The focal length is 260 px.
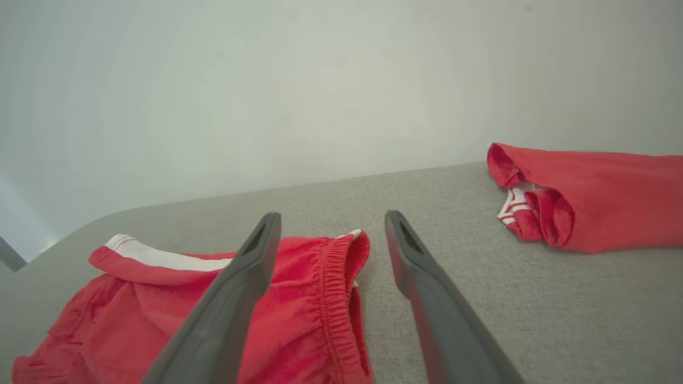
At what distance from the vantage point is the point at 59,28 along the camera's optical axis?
0.55m

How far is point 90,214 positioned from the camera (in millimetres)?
830

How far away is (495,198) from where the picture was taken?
30.8 centimetres

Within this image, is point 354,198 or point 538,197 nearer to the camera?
point 538,197

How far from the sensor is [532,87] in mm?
479

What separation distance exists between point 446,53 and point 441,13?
0.209ft

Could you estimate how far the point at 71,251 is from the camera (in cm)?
43.5

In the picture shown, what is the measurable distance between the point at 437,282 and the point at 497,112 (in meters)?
0.56

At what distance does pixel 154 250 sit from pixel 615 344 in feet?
1.37

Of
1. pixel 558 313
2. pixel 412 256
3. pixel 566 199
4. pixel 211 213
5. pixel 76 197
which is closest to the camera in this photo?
pixel 412 256

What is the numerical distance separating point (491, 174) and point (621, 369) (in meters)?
0.26

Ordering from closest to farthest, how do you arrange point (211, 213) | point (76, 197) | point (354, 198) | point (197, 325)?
point (197, 325) < point (354, 198) < point (211, 213) < point (76, 197)

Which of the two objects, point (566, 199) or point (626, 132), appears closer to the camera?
point (566, 199)

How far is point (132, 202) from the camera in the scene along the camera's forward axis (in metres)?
0.78

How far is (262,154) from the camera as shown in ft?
2.08

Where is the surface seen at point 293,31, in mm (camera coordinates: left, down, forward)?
(92, -344, 497)

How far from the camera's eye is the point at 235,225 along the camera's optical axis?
372mm

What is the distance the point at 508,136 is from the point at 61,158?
3.883 ft

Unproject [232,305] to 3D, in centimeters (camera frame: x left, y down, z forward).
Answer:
(2.9, 2.5, 6.9)

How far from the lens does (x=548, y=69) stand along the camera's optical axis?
1.512 feet

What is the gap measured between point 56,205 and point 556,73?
141.9cm

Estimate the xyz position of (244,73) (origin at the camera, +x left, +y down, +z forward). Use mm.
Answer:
(204, -290, 548)

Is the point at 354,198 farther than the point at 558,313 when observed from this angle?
Yes
